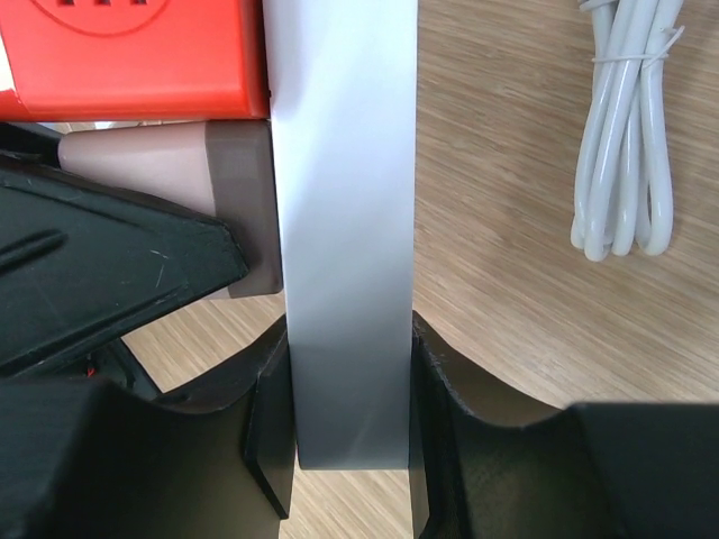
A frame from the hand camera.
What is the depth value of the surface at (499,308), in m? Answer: Approx. 0.24m
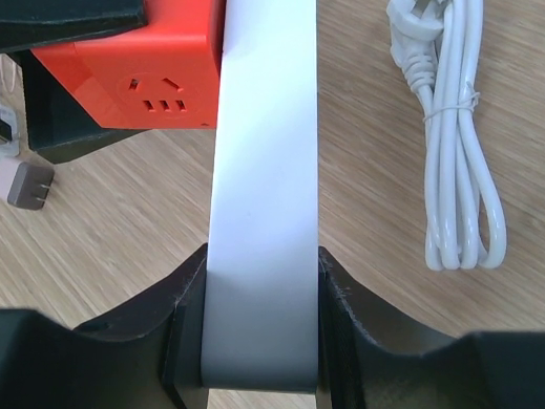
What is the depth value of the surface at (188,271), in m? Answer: Approx. 0.11m
